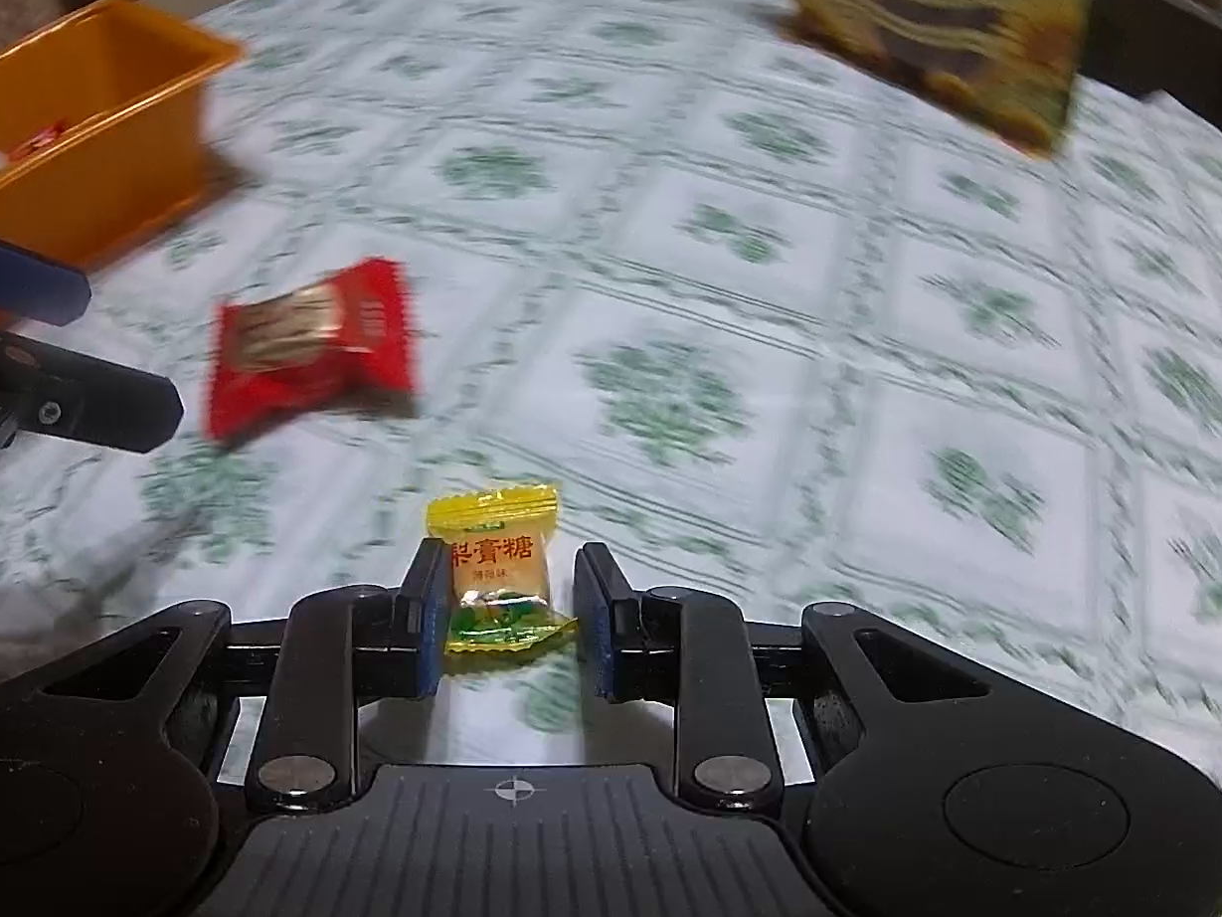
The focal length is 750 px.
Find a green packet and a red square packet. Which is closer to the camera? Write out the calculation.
Green packet: pixel (501, 530), depth ≈ 14.9 cm
Red square packet: pixel (329, 337), depth ≈ 20.1 cm
Compare the depths: 14.9 < 20.1
Closer to the camera: green packet
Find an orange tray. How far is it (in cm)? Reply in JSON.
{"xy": [119, 68], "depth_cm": 35.9}
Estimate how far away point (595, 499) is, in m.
0.19
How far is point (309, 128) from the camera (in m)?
0.34
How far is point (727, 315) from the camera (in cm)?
23.2
